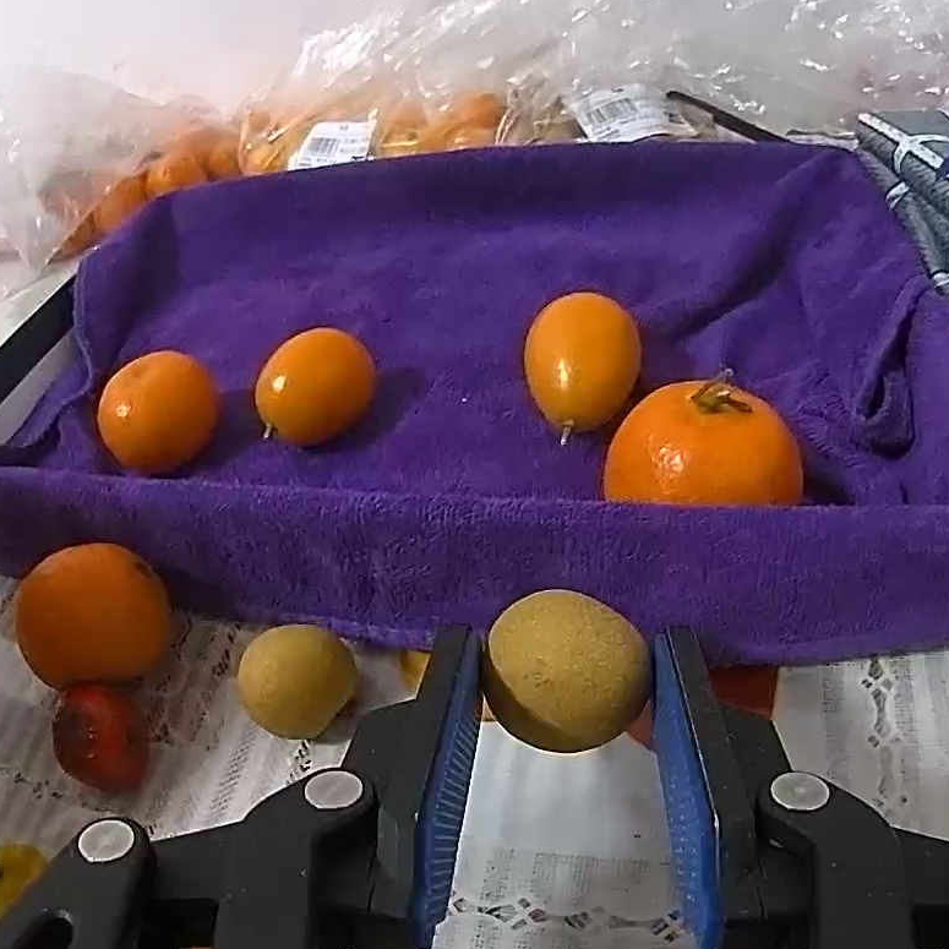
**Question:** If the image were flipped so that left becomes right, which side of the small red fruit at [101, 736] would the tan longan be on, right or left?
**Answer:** left

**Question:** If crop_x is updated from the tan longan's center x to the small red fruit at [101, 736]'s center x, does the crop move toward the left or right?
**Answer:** left

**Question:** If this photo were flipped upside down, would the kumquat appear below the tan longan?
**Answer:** yes

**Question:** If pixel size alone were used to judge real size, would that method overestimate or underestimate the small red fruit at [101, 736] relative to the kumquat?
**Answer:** overestimate

